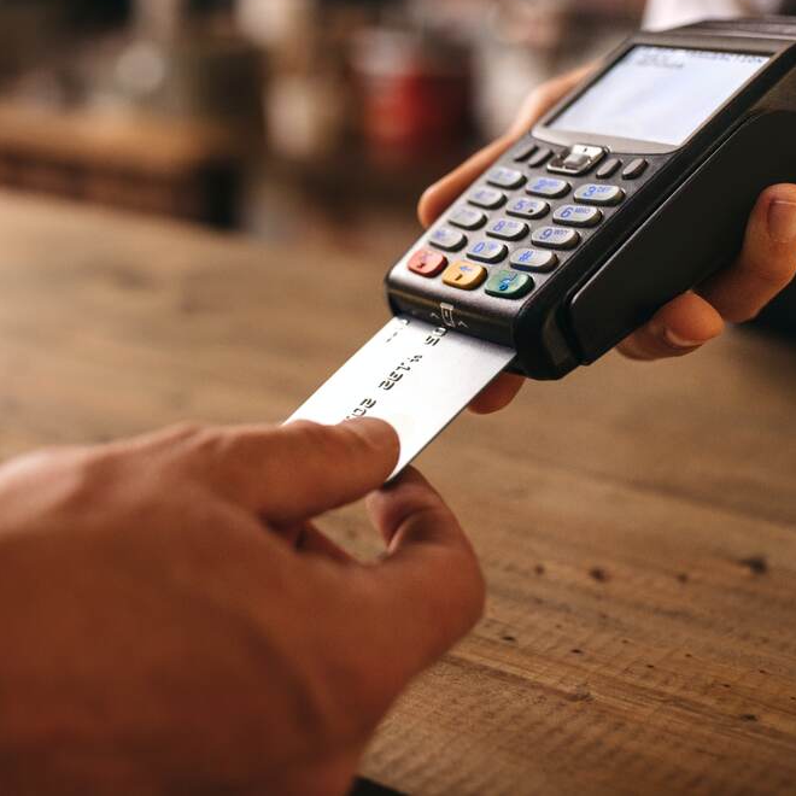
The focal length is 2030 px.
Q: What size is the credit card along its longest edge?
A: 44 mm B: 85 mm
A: B
